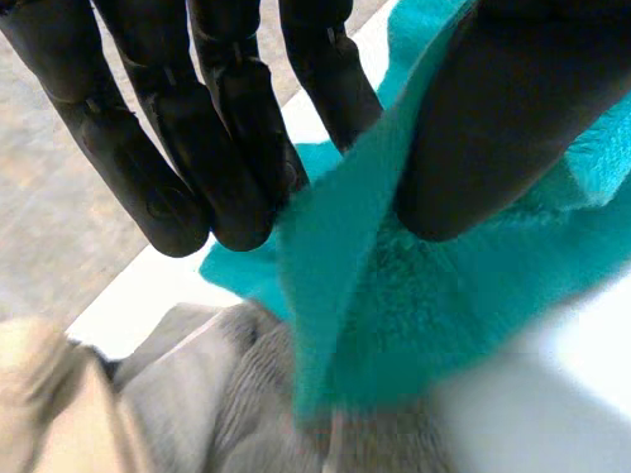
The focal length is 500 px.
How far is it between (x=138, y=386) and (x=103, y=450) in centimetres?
5.7

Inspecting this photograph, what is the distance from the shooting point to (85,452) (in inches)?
7.10

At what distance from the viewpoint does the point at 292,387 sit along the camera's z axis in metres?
0.22

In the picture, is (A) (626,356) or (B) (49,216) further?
(B) (49,216)

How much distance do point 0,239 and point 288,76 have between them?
0.36 m

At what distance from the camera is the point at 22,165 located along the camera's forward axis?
1.574ft

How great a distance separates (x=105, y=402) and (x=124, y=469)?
0.05 m

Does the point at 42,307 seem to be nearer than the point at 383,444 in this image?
No

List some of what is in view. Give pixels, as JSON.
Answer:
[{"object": "green towel", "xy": [424, 315]}]

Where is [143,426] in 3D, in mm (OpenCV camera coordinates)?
(-74, 82, 206)

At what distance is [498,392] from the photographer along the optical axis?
0.17 meters

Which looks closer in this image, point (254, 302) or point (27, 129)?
point (254, 302)

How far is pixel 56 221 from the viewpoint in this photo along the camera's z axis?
50.6 centimetres

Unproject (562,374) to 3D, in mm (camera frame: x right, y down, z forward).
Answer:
(79, 44, 159)

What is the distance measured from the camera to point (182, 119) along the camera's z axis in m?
0.12

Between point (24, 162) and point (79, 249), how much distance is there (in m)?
0.10

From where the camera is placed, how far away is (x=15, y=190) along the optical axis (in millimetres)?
483

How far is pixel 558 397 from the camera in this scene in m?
0.15
